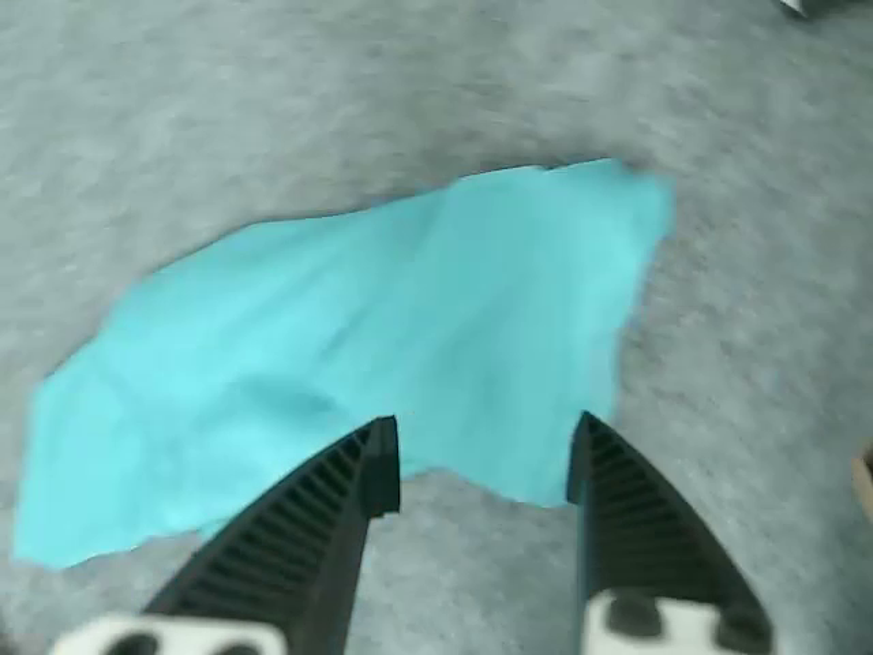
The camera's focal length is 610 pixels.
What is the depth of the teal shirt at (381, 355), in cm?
29.5
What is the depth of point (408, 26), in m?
0.29
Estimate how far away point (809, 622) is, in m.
0.26
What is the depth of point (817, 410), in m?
0.26
